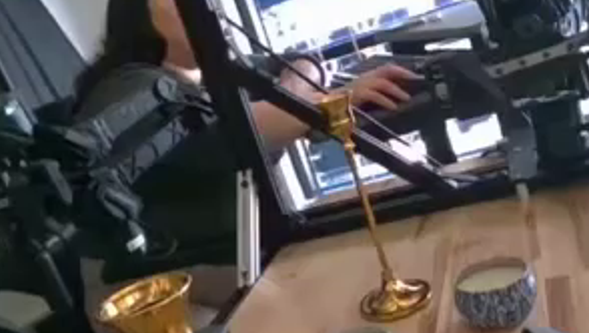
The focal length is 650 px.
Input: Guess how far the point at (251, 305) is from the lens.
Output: 26.7 inches.
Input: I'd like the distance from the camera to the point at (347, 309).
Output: 23.4 inches.
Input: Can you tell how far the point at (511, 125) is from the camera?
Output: 28.6 inches.
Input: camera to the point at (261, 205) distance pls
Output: 32.1 inches.
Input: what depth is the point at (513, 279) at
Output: 18.6 inches.
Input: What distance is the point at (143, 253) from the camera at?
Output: 36.5 inches.
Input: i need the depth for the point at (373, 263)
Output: 26.5 inches.
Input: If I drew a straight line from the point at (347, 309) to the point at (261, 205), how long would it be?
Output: 10.0 inches.
